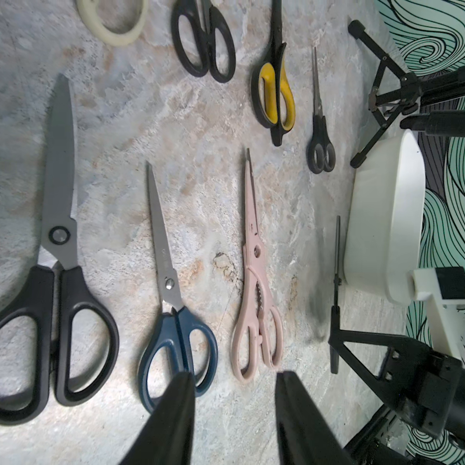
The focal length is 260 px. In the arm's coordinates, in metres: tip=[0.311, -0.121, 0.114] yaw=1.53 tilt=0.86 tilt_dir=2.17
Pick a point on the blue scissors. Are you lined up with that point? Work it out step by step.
Blue scissors: pixel (178, 346)
Where the gripper would land if lowered vertically: (124, 317)
Gap right in the image ≈ 0.036 m
Gap up in the image ≈ -0.026 m
Image right, in the arm's axes = (cos(yaw), sin(yaw)) = (cos(1.53), sin(1.53)) = (0.041, 0.999)
Image up, in the arm's axes = (-sin(yaw), cos(yaw)) = (-0.999, 0.041)
Move = gap right × image right + gap up × image up = 0.036 × (0.041, 0.999) + (-0.026) × (-0.999, 0.041) = (0.027, 0.035) m
Goal = tip + move = (0.311, -0.121) + (0.027, 0.035) = (0.338, -0.086) m
Length of the move = √(0.027² + 0.035²) = 0.044 m
Lined up (within 0.02 m)? 0.044 ≥ 0.02, so no
